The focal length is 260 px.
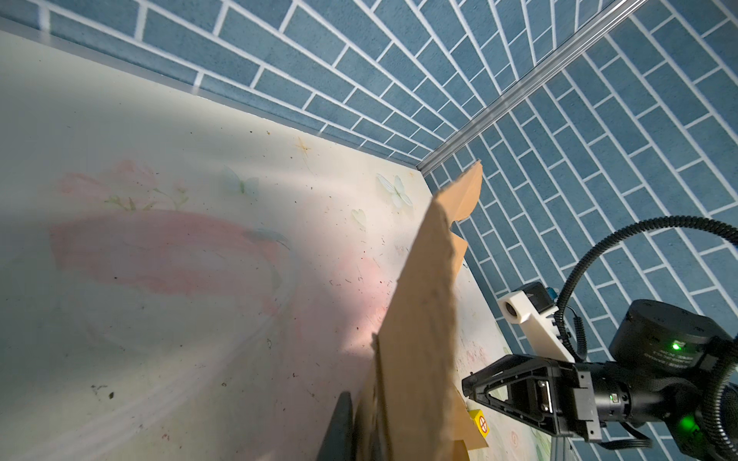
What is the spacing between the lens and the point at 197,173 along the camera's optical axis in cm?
26.5

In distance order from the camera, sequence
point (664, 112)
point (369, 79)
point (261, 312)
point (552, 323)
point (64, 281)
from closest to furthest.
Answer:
point (64, 281)
point (261, 312)
point (552, 323)
point (369, 79)
point (664, 112)

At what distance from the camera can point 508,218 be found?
0.705m

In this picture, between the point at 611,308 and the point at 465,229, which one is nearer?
the point at 611,308

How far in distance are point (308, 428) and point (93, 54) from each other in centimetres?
39.5

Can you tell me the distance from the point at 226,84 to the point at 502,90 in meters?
0.639

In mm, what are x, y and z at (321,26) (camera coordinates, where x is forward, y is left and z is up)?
(333, 48, 271)

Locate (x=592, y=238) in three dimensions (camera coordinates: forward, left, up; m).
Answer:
(0.603, -0.545, 0.029)

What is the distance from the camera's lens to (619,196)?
57.0 centimetres

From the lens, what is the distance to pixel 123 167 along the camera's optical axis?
221mm

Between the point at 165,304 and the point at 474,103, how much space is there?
2.408ft

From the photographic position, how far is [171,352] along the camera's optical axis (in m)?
0.189

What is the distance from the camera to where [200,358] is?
7.88 inches

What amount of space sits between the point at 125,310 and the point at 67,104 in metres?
0.172

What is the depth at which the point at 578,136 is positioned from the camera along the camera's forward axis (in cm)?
60.3

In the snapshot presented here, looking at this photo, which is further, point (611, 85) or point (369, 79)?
point (611, 85)

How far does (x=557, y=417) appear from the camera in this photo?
260mm

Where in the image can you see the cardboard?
(419,339)
